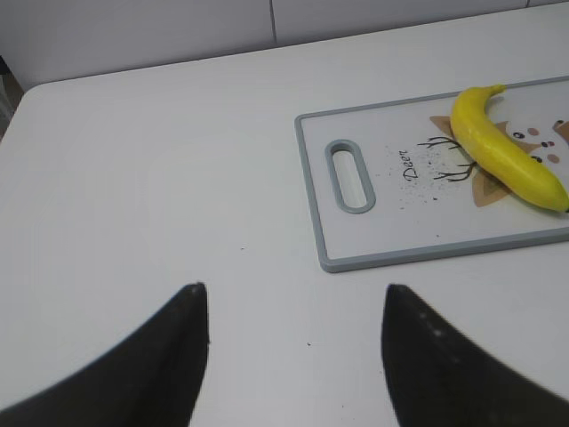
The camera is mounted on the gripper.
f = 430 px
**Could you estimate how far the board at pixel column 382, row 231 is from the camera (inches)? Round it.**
16 in

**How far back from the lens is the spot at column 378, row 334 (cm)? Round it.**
36 cm

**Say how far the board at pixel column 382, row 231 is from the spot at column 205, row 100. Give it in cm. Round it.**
32 cm

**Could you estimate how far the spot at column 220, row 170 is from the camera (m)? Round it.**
0.51 m

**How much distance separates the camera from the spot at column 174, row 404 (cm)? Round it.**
9 cm

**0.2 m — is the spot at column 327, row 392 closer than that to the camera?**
No

